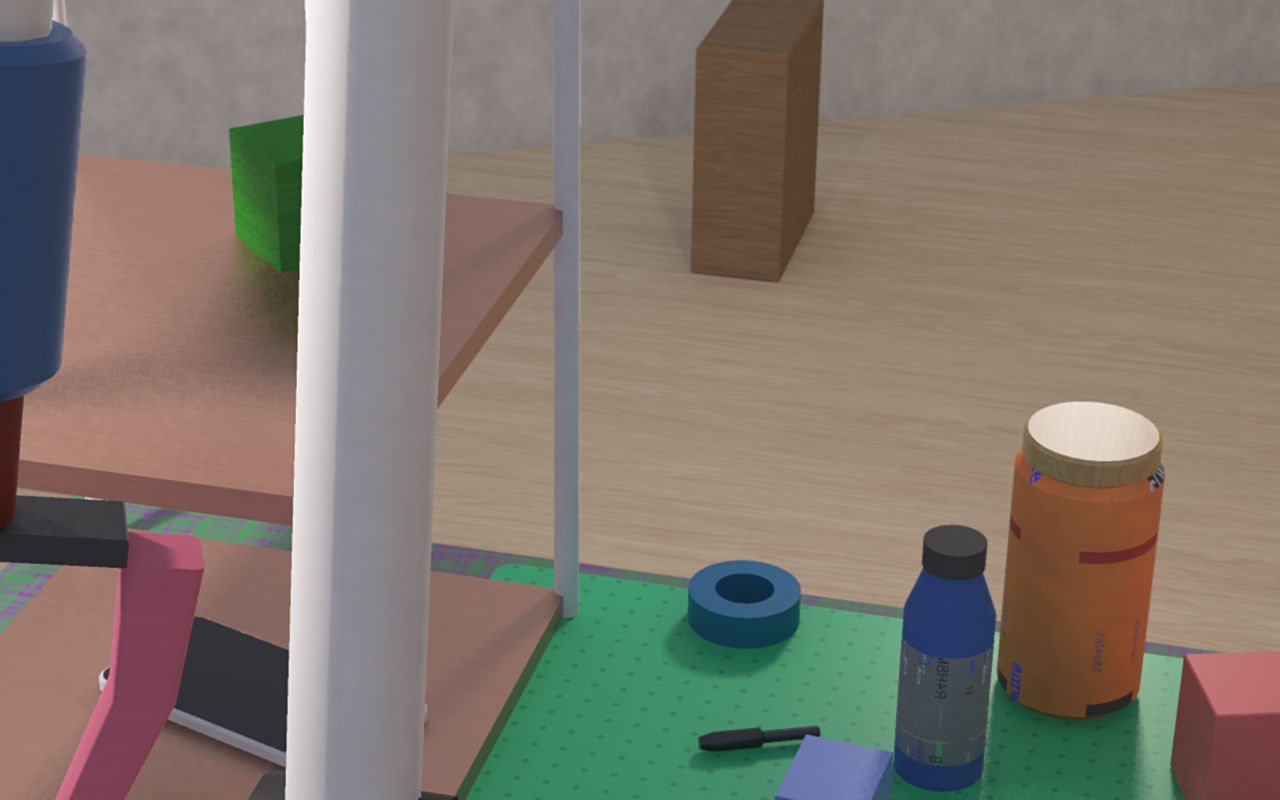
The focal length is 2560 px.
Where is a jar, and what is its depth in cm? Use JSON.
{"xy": [1080, 560], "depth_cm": 124.7}
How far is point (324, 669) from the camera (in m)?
0.83
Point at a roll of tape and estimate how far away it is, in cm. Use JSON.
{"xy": [758, 609], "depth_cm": 135.0}
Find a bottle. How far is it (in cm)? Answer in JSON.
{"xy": [945, 664], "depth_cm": 120.5}
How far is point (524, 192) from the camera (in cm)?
439.7
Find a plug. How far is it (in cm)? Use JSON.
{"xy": [752, 737], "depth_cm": 126.2}
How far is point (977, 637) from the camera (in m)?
1.20
